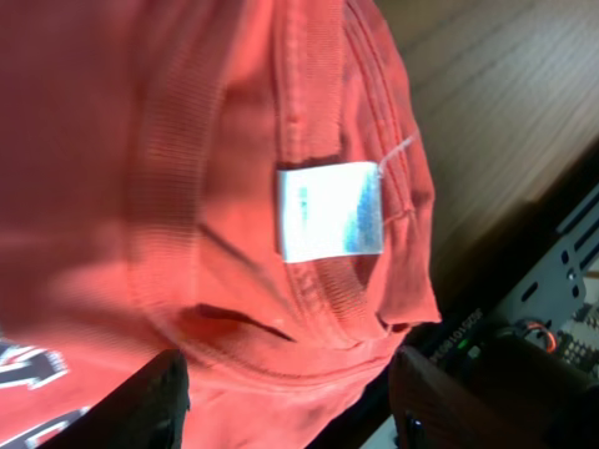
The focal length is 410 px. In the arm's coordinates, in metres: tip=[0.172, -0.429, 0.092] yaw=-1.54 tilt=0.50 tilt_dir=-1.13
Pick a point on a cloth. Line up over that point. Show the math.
Cloth: pixel (25, 236)
Spot straight below the gripper: (221, 288)
Gap right in the image ≈ -0.055 m
Gap up in the image ≈ 0.023 m
Image right, in the arm's axes = (cos(yaw), sin(yaw)) = (cos(-1.54), sin(-1.54)) = (0.031, -1.000)
Image up, in the arm's axes = (-sin(yaw), cos(yaw)) = (1.000, 0.031)
Move = gap right · image right + gap up · image up = -0.055 · (0.031, -1.000) + 0.023 · (1.000, 0.031) = (0.021, 0.056) m
Target = tip + move = (0.172, -0.429) + (0.021, 0.056) = (0.193, -0.373) m
Distance to move = √(0.021² + 0.056²) = 0.060 m
Already lined up (within 0.02 m)? 0.060 ≥ 0.02, so no
